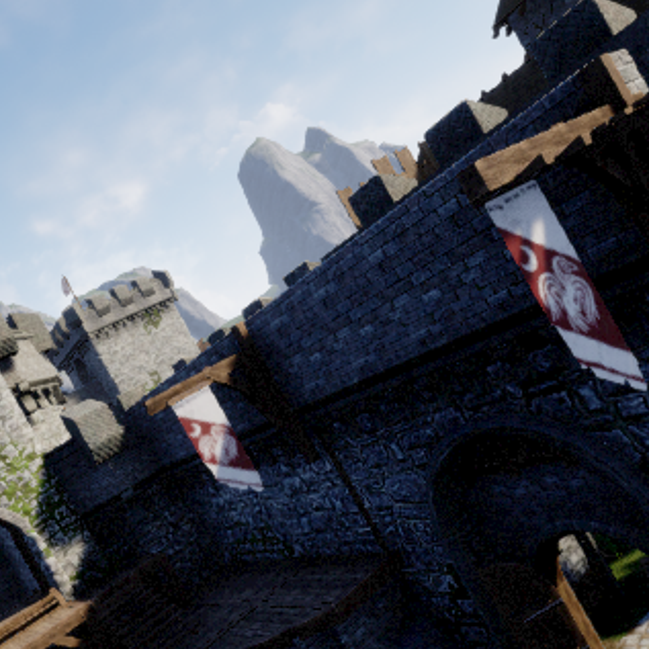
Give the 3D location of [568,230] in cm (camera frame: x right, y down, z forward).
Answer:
(348, -131, 1028)

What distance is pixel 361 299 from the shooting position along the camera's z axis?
1357 cm

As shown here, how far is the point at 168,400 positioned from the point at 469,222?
25.5ft

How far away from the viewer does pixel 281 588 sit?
18.1 meters

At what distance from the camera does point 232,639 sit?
16107 mm

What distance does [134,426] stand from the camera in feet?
76.9

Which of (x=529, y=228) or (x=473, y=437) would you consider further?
(x=473, y=437)

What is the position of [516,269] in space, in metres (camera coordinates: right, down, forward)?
(2.99, -0.82, 11.05)

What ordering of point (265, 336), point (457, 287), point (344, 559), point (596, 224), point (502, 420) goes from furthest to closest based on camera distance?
point (344, 559) > point (265, 336) > point (502, 420) > point (457, 287) > point (596, 224)

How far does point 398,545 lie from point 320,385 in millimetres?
4716

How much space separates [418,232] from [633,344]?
387cm

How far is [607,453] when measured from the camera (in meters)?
11.5

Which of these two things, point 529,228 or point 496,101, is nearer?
point 529,228

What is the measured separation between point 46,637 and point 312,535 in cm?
865

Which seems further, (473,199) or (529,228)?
(529,228)

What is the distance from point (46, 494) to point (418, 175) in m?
25.2

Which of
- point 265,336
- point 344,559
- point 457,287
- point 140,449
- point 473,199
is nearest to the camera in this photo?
point 473,199

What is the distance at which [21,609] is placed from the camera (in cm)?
2126

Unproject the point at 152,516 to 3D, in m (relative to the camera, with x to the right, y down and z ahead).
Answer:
(-6.42, 7.18, 23.15)

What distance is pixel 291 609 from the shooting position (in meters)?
16.2

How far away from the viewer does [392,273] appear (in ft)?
41.9

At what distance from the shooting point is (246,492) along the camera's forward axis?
20.8 metres

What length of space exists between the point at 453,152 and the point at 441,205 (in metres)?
4.95
